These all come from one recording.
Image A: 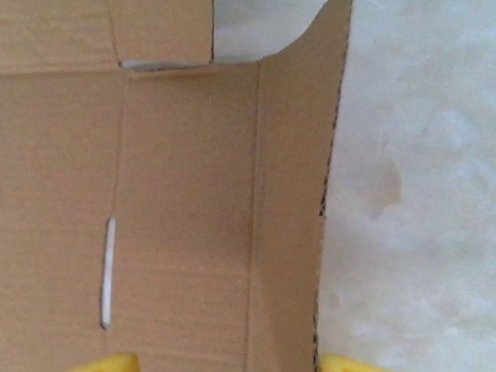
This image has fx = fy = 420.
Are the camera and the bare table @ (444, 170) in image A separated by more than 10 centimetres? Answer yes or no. Yes.
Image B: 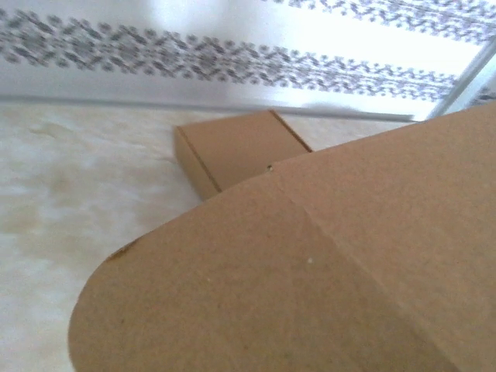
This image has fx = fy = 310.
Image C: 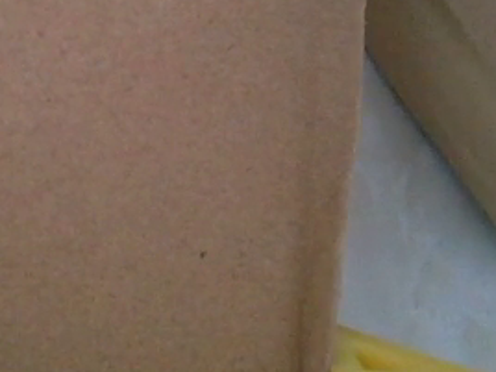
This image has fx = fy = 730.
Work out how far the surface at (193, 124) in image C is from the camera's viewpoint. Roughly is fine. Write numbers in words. Eight centimetres.
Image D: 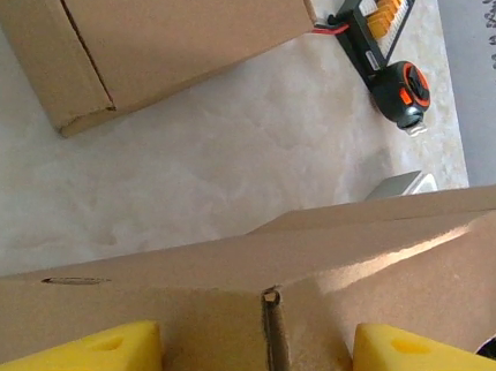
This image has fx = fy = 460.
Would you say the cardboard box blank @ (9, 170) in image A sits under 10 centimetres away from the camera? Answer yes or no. No.
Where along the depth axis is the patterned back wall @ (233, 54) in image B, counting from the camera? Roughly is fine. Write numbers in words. Forty-nine centimetres.
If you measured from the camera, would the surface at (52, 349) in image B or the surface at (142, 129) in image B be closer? The surface at (52, 349) in image B.
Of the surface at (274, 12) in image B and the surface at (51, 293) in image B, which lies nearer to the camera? The surface at (51, 293) in image B.
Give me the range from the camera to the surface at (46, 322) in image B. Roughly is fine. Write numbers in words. Twenty-five centimetres.
